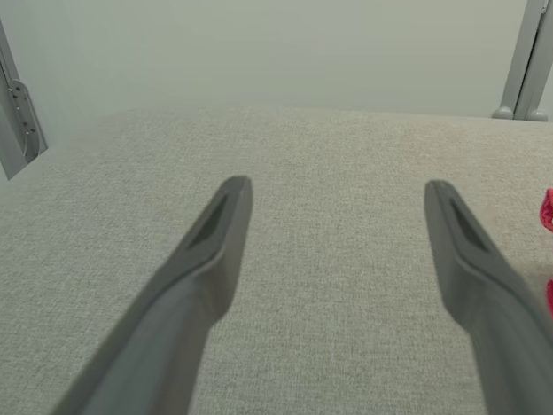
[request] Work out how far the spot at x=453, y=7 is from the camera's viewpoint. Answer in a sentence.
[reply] The spot at x=453, y=7 has a depth from the camera of 694mm.
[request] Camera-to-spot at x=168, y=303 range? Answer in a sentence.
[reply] In this image, the depth of the spot at x=168, y=303 is roughly 75mm.
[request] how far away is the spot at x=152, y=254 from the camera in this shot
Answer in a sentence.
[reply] The camera sees the spot at x=152, y=254 at a depth of 302mm.
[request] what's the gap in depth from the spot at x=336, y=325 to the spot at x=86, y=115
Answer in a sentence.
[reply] From the viewpoint, the spot at x=86, y=115 is farther than the spot at x=336, y=325 by approximately 684mm.
